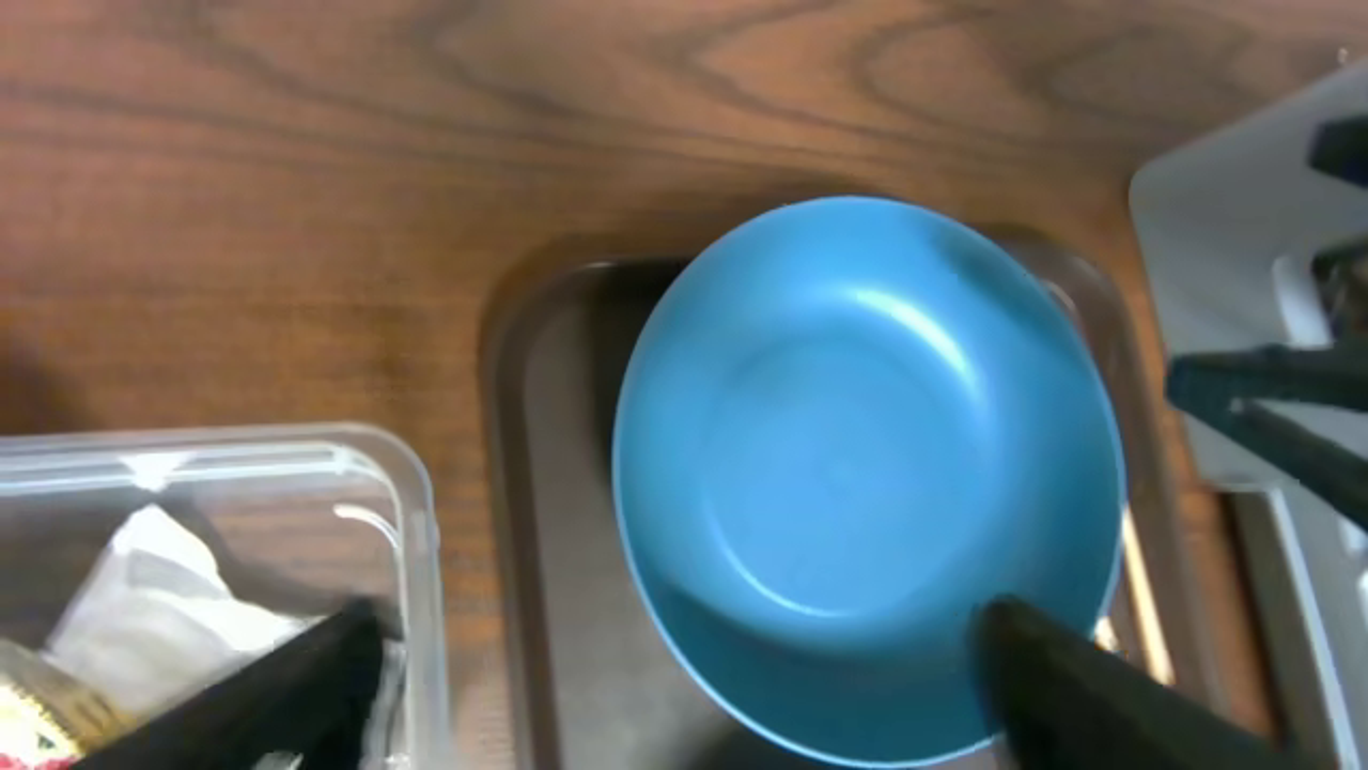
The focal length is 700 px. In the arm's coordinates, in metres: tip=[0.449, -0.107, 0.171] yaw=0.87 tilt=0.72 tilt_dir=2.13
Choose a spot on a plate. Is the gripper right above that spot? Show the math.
Plate: at (858, 448)
Where the gripper would land: (563, 573)
Offset right in the image ~ 0.121 m
Offset up in the image ~ 0.051 m
Image right, in the arm's axes = (cos(yaw), sin(yaw)) = (cos(0.87), sin(0.87)) = (0.645, 0.764)
Image up, in the arm's axes = (-sin(yaw), cos(yaw)) = (-0.764, 0.645)
Move = offset right * image right + offset up * image up = 0.121 * (0.645, 0.764) + 0.051 * (-0.764, 0.645) = (0.039, 0.125) m
Target = tip + move = (0.449, -0.107) + (0.039, 0.125) = (0.488, 0.018) m
Distance to move = sqrt(0.039**2 + 0.125**2) = 0.131 m
Lined up (within 0.02 m)? 0.131 >= 0.02, so no
